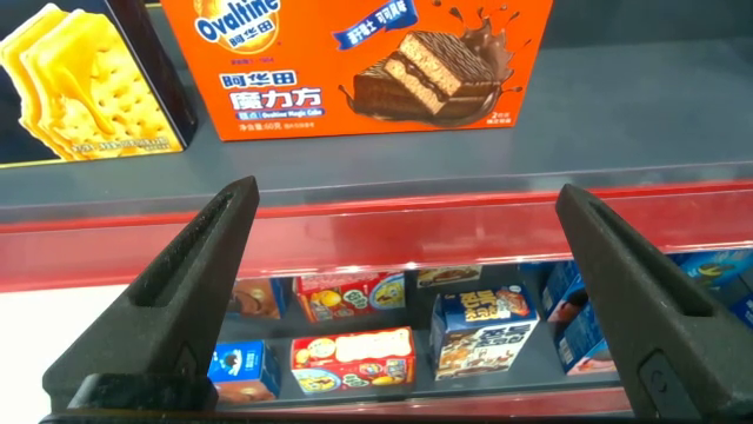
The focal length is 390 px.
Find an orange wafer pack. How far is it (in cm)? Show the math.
Location: (352, 65)
Endpoints: (191, 70), (532, 70)
Span in the image = 532 - 191 = 341 px
True span: about 17.6 cm
Distance from the camera = focal length * true span / span in the image = 390 * 17.6 / 341 = 20.1 cm
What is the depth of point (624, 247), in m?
0.095
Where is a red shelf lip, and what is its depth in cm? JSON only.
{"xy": [377, 236], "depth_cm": 20.5}
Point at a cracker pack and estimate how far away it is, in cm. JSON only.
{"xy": [82, 81], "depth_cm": 18.9}
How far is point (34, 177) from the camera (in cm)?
21.6
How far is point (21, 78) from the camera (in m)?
0.184
